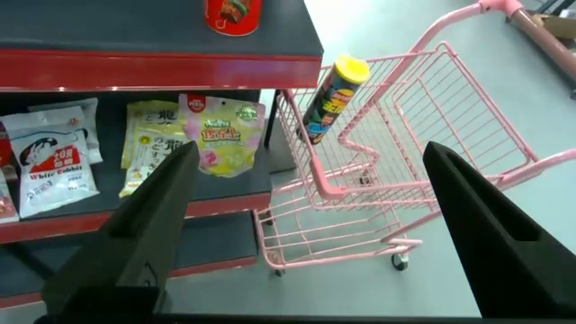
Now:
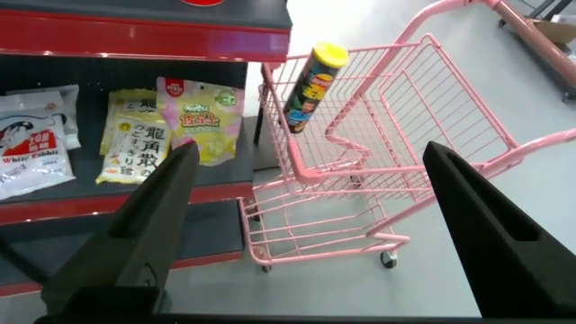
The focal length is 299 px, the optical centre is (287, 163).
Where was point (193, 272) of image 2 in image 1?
[208, 277]
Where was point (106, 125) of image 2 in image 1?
[126, 138]
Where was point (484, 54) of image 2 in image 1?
[491, 51]
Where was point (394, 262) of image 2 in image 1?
[405, 264]
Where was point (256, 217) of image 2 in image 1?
[269, 221]
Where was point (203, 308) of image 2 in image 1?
[219, 312]
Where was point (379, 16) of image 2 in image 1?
[385, 14]
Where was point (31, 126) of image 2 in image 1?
[55, 142]
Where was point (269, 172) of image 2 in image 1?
[281, 175]
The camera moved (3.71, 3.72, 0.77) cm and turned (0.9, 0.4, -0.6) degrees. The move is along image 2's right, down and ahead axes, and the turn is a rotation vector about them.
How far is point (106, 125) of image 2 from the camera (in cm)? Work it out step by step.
Same point in image 1: (126, 138)
Lens distortion: small
Without the rotation = (126, 138) rotated by (-0.9, -0.4, 0.6) degrees = (124, 141)
Parallax in x = 124 − 106 = 18 px
Pixels from centre = 124 − 287 = -163 px
Depth = (focal length × move right − pixels from centre × move ahead) ÷ parallax = (299 × 3.71 − (-163) × 0.77) ÷ 18 = (1109.29 − (-125.51)) ÷ 18 = 1234.8 ÷ 18 = 68.6 cm
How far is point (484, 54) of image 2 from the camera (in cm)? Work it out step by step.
Same point in image 1: (491, 51)
Lens distortion: small
Without the rotation = (491, 51) rotated by (-0.9, -0.4, 0.6) degrees = (488, 59)
Parallax in y = 59 − 54 = 5 px, too small to triangulate
Estimated depth ≈ 231.8 cm
